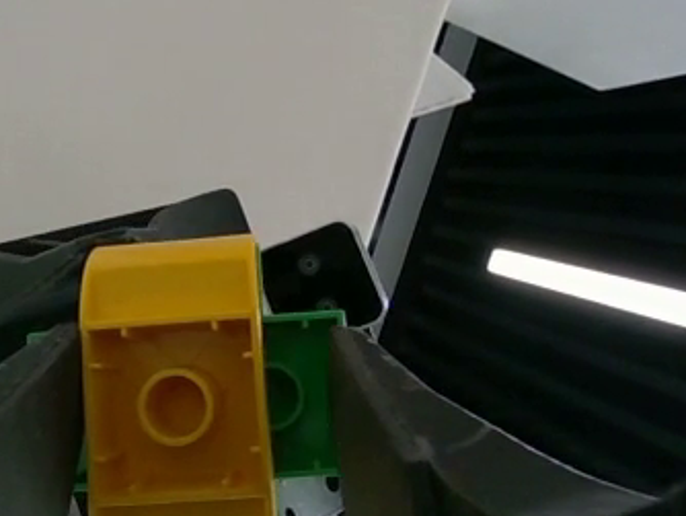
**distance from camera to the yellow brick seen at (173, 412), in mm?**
140 mm.

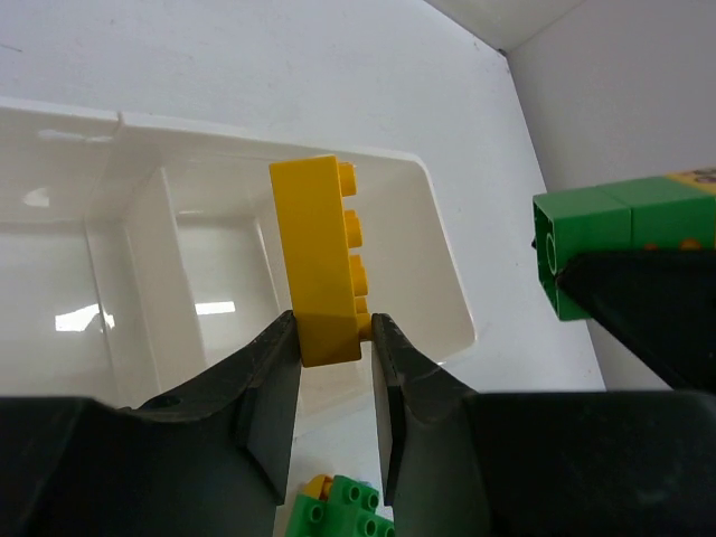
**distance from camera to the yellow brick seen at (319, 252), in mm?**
130 mm.

